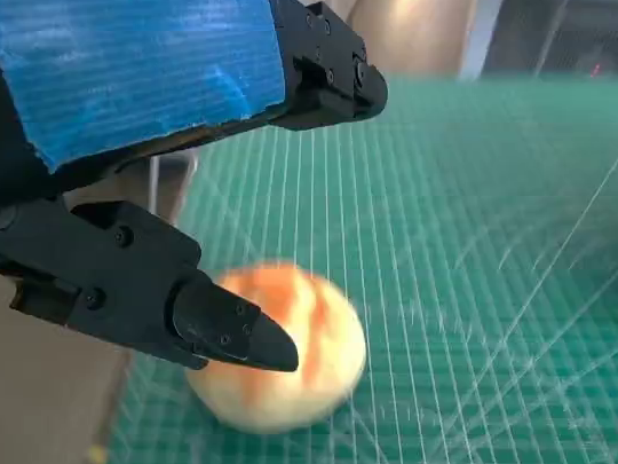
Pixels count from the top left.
From the viewpoint of this photo, the round pale bun at pixel 326,361 is 175 millimeters away.
From the camera, the surface at 472,96 is more distant than the surface at 94,432 by 203 millimeters.
The distance between the lens and the surface at 507,409 is 204 millimeters.
The camera's distance to the surface at 364,281 comes out to 252 millimeters.
